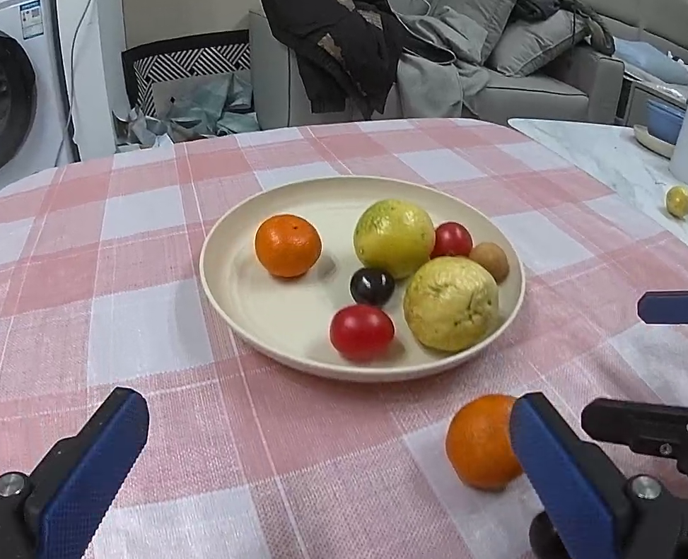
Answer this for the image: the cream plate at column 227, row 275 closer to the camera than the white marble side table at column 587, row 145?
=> Yes.
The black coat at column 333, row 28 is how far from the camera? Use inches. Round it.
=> Looks like 44 in.
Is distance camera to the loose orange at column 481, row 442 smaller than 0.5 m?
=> Yes.
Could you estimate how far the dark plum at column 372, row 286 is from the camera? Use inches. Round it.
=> Depth: 11 in.
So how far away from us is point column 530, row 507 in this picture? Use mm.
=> Maybe 189 mm.
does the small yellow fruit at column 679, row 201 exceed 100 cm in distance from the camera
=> No.
